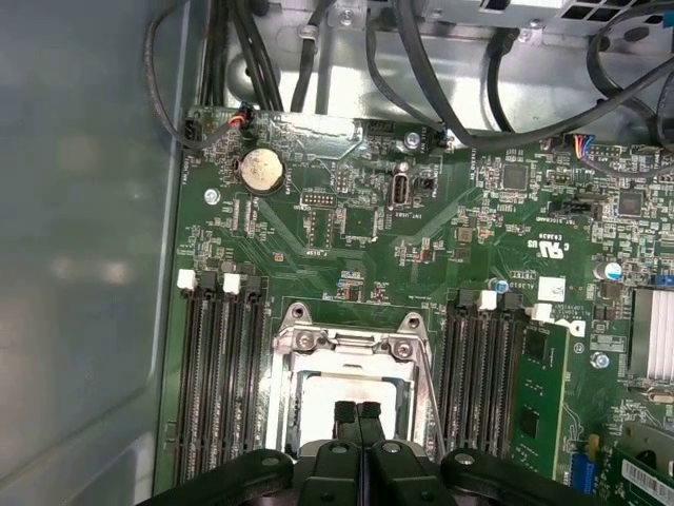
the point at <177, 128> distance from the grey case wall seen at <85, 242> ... 0.08 meters
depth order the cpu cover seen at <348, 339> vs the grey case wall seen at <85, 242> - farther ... the cpu cover
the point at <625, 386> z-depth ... 0.20 meters
